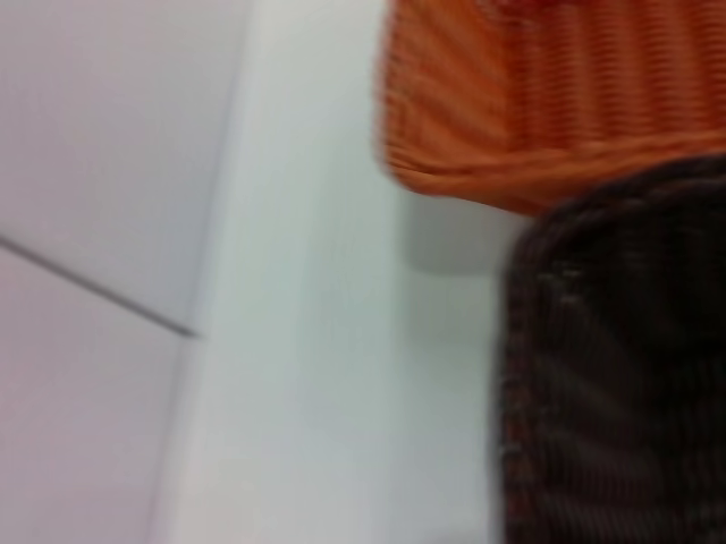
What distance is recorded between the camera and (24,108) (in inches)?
14.52

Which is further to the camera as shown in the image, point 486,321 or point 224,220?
point 224,220

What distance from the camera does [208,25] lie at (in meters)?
0.519

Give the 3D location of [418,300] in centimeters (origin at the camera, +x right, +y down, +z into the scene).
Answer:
(3.7, 1.6, 41.2)

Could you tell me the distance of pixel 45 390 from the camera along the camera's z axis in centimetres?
35.7

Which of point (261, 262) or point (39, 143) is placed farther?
point (261, 262)

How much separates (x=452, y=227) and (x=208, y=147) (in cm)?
19.4

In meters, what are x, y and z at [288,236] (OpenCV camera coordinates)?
(-0.046, -0.027, 0.478)

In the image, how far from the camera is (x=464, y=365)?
38.3 cm

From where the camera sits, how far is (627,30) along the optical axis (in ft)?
1.431

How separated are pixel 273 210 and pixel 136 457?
190 millimetres

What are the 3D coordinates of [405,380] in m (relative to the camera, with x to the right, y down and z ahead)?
(0.029, 0.060, 0.394)

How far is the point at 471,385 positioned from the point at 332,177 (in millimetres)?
183

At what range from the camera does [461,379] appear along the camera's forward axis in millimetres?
381

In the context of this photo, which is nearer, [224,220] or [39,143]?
[39,143]

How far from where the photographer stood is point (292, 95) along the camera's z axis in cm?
53.1

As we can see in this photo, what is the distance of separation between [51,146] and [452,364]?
25.0cm

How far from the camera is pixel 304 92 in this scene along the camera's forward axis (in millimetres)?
526

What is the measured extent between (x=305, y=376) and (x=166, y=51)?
24.1 cm

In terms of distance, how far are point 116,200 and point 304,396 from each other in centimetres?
16.4

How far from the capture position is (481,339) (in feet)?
1.262
